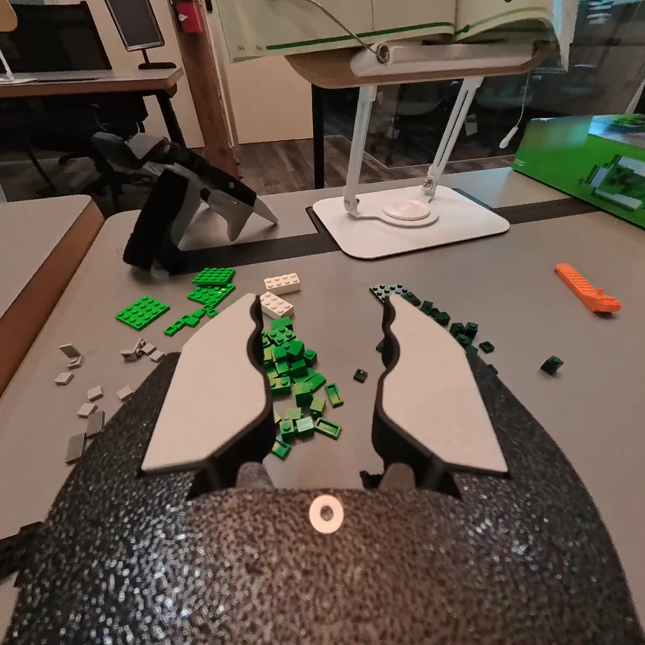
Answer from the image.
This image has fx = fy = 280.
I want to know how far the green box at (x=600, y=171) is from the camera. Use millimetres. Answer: I'd say 381 millimetres.
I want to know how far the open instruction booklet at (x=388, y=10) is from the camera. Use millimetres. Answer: I'd say 204 millimetres.
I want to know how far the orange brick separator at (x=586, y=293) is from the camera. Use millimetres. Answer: I'd say 258 millimetres.
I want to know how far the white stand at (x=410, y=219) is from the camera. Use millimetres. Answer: I'd say 360 millimetres.
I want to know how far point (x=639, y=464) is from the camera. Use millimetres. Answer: I'd say 162 millimetres.
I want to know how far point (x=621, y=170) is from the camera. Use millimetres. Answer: I'd say 359 millimetres.
